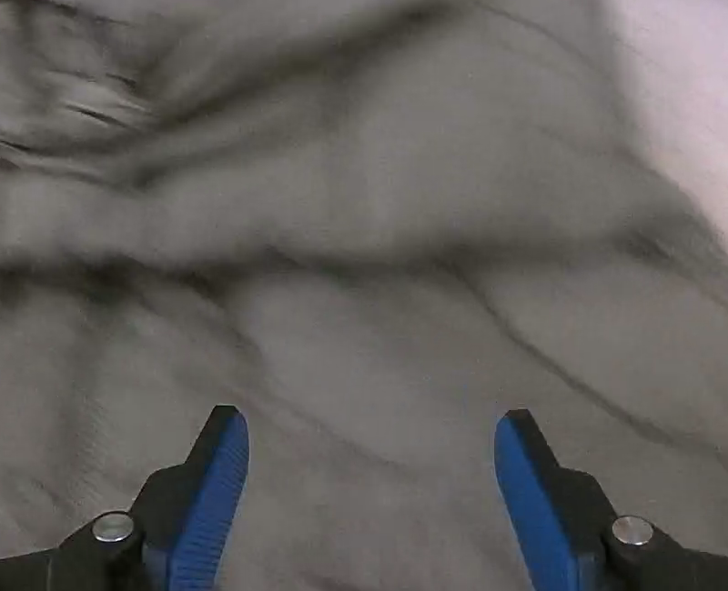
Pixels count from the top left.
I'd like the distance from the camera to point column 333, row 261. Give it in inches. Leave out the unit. 8
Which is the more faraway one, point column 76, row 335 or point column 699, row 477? point column 76, row 335
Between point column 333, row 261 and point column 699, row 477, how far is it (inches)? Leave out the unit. 6
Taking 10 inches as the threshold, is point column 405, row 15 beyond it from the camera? Nope
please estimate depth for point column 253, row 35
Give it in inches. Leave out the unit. 7
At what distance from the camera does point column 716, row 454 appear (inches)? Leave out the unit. 7
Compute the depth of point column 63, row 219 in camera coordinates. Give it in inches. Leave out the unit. 7
